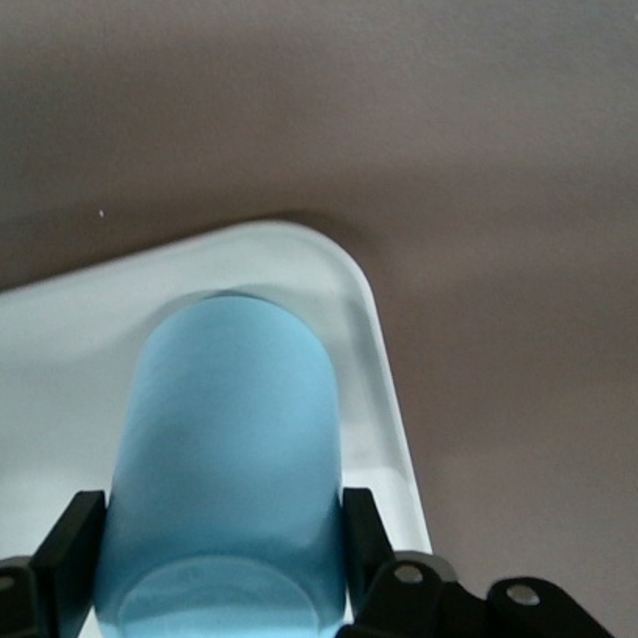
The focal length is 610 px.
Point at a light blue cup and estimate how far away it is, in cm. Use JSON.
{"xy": [220, 562], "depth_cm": 11.5}
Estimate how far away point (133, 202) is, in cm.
18.8
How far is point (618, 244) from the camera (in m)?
0.20
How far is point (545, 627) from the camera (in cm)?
9.6
